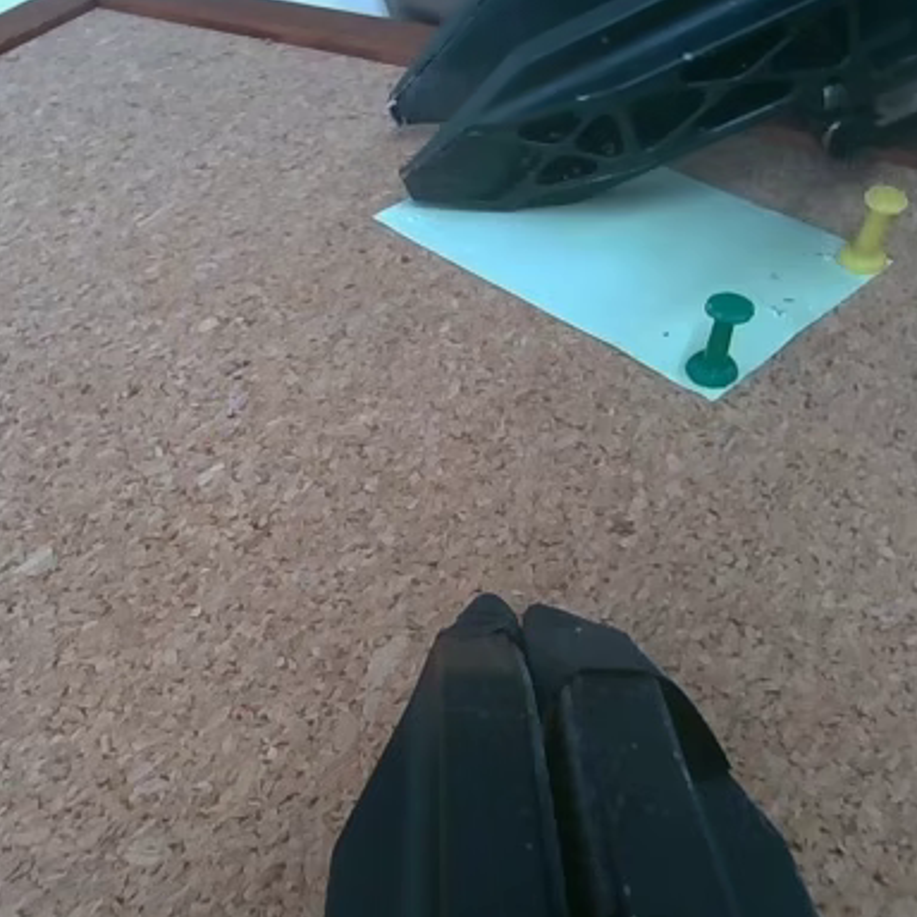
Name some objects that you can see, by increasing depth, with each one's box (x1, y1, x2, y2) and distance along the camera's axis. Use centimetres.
green push pin: [685, 291, 755, 389], 13.5 cm
yellow push pin: [836, 184, 907, 275], 14.3 cm
light green paper: [377, 170, 867, 399], 15.4 cm

